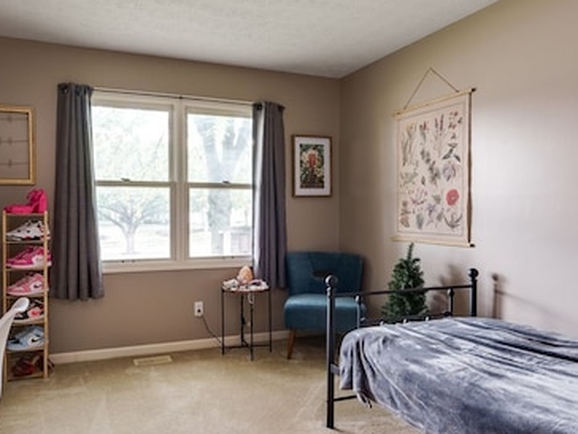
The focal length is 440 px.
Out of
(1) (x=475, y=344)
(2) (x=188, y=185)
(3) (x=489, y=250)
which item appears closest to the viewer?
(1) (x=475, y=344)

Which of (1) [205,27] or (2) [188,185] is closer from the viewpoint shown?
(1) [205,27]

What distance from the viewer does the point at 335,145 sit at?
15.1ft

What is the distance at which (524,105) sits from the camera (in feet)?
9.50

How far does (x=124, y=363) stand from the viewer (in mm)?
3439

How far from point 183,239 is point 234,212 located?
0.57 m

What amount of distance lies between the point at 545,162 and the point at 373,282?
179 centimetres

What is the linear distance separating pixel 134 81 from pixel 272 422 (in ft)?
9.28

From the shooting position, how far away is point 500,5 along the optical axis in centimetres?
303

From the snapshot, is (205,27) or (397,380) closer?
(397,380)

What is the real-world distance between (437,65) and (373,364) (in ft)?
7.51

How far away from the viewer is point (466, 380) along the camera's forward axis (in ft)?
6.26

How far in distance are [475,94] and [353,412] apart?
88.0 inches

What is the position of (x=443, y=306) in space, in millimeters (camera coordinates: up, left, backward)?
(-657, -1108, -3443)

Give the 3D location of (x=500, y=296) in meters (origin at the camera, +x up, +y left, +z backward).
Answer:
(-0.51, -1.33, -3.04)

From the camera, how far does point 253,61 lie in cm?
395

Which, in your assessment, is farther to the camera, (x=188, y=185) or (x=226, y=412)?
(x=188, y=185)

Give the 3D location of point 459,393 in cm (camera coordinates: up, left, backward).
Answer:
(-70, -66, -186)

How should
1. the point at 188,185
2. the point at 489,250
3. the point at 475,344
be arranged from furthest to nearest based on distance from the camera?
the point at 188,185 → the point at 489,250 → the point at 475,344

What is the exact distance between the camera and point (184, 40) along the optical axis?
11.1ft

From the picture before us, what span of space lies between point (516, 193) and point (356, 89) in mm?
1940

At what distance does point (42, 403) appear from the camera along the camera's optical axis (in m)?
2.65

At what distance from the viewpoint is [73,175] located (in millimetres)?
3280
